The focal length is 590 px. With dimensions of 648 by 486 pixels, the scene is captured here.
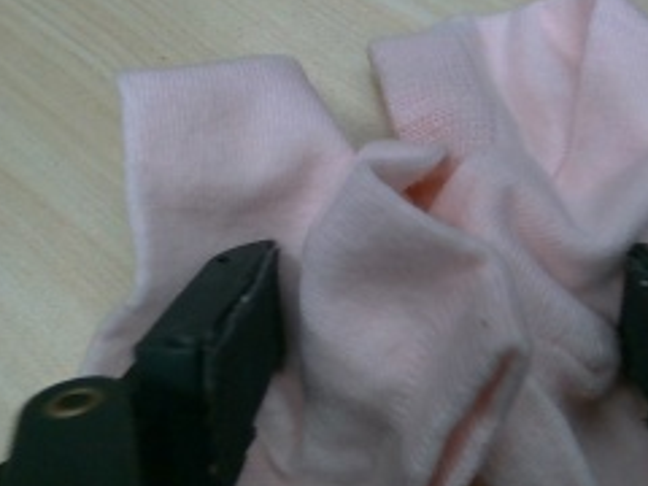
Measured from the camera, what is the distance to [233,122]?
11.3cm

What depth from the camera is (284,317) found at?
0.329ft

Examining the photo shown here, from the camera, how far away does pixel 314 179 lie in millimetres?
108

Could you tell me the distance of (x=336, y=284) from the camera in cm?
9.7

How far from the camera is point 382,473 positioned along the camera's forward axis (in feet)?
0.297

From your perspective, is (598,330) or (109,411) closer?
(109,411)

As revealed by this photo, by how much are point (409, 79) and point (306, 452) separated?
0.221ft

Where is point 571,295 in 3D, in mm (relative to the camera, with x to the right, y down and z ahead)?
(40, 9, 91)

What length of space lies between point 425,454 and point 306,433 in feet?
0.073

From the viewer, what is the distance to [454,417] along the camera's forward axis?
0.083 m

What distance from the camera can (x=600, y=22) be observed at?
105mm

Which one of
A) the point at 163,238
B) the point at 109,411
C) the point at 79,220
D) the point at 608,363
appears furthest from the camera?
the point at 79,220

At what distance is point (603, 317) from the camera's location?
9.2cm

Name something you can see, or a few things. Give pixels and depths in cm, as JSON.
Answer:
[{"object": "pink sock", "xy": [463, 290], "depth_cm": 8.9}]

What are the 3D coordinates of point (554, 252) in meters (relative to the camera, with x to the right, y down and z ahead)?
(0.038, 0.002, 0.093)

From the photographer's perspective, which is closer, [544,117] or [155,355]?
[155,355]

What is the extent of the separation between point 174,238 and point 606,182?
0.252 feet

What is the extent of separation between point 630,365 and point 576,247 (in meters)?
0.020
